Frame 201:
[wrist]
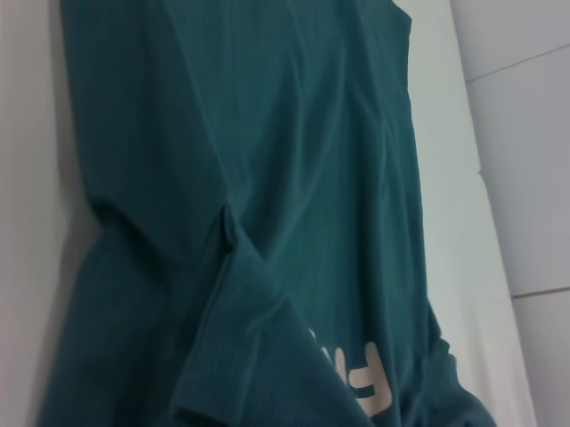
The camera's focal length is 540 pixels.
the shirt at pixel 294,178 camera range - 35cm
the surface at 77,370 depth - 20cm
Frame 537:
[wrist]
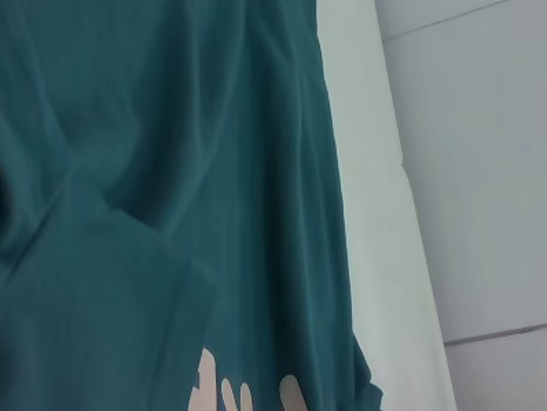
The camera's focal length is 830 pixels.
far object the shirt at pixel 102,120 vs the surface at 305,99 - the surface at 305,99
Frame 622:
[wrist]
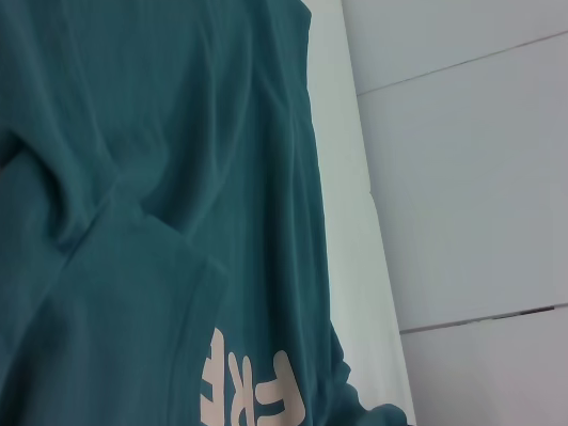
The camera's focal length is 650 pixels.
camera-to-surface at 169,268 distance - 28cm
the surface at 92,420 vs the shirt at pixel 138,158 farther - the shirt at pixel 138,158
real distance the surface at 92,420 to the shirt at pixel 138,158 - 13cm
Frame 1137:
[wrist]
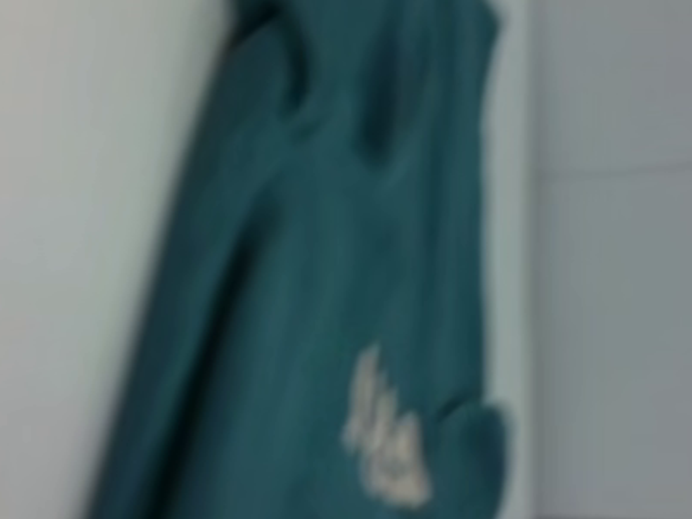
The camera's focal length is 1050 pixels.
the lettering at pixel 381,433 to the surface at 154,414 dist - 23cm
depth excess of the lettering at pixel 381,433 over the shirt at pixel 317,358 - 11cm
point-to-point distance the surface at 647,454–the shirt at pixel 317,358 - 74cm
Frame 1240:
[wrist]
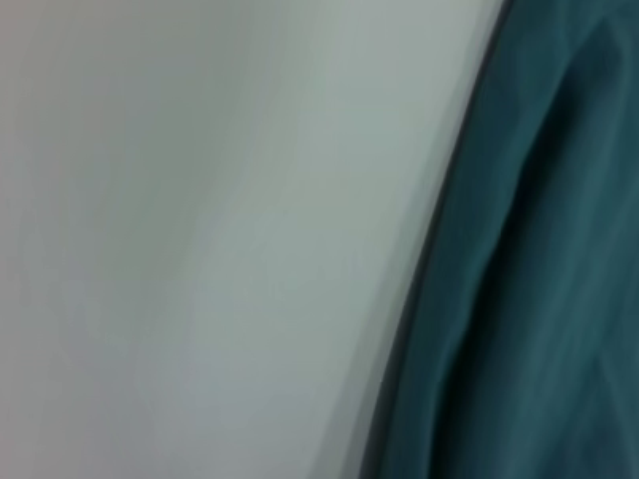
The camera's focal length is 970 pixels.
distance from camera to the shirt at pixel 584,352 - 29cm
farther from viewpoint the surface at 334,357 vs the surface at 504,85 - the surface at 504,85
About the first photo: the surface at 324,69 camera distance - 46cm
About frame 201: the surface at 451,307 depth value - 60cm
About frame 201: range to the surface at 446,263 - 62cm
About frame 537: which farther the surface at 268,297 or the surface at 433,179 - the surface at 433,179
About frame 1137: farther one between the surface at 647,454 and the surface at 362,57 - the surface at 647,454
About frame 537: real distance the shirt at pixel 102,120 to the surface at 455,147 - 72cm
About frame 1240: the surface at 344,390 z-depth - 19cm
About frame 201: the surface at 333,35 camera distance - 50cm
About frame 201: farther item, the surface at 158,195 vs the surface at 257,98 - the surface at 257,98
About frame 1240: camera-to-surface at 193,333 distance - 15cm
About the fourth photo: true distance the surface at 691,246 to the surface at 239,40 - 85cm
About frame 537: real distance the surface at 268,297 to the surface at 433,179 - 59cm
